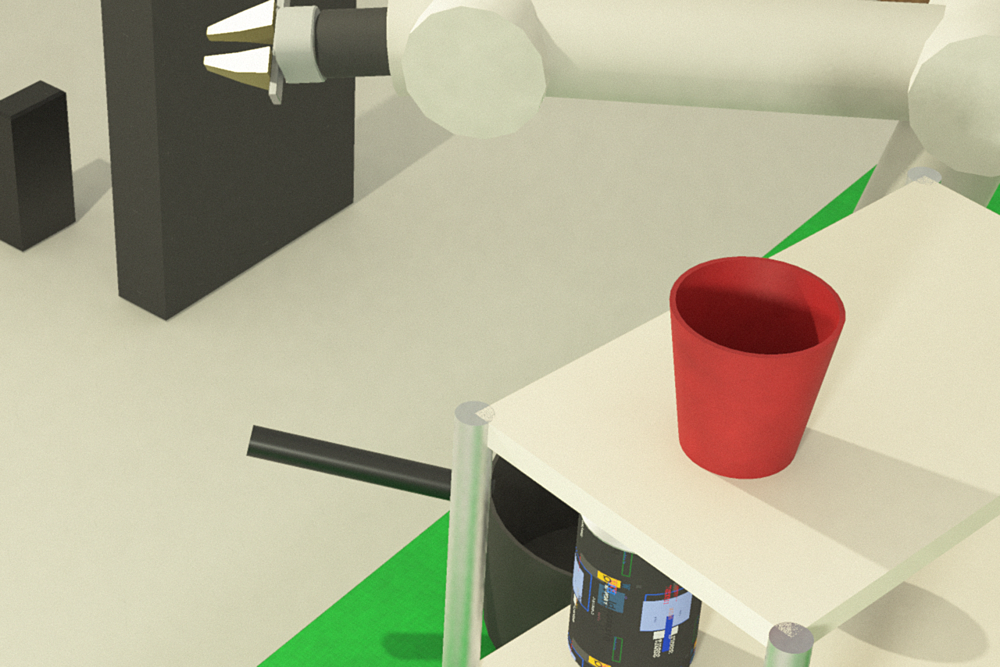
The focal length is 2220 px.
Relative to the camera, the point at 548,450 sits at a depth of 1.13 metres.
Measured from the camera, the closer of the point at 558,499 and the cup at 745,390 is the cup at 745,390.
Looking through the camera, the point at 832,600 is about 1.05 metres away.
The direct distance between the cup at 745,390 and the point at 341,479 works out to 1.64 metres.
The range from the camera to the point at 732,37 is 1.51 metres.
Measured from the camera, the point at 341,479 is 2.68 metres away.
